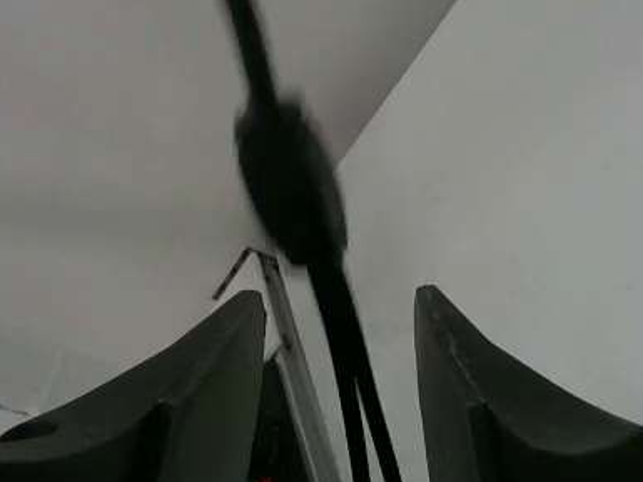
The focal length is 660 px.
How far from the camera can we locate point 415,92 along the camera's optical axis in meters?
0.69

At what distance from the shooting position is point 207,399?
0.307ft

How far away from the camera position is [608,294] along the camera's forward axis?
1.302ft

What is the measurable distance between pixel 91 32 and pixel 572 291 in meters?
0.56

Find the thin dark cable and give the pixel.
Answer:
(279,170)

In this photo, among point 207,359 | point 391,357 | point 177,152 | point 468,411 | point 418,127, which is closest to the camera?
point 468,411

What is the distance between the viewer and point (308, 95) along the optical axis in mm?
814

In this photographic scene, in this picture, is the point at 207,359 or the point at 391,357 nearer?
the point at 207,359

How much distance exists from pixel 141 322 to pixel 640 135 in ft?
2.26

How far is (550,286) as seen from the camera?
1.443 ft

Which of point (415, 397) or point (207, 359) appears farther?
point (415, 397)

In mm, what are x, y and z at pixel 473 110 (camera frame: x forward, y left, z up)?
(592, -139, 119)

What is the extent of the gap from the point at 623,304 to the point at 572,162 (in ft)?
0.41

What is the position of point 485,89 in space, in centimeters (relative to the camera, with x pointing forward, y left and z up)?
(58.9, -14.9, 13.9)

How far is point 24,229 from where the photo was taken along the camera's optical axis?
31.36 inches

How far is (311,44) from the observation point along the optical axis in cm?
78.1

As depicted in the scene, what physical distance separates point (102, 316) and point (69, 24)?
0.38m

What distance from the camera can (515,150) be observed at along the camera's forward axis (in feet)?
1.72
